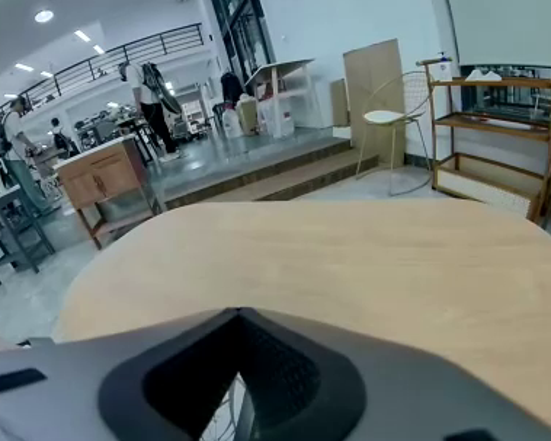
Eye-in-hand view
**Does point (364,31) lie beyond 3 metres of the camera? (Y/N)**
N.

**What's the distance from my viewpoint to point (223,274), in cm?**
39.0 centimetres.

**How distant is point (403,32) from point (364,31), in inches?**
15.8 inches.

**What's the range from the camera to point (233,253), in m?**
0.434 metres.

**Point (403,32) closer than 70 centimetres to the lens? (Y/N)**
N.

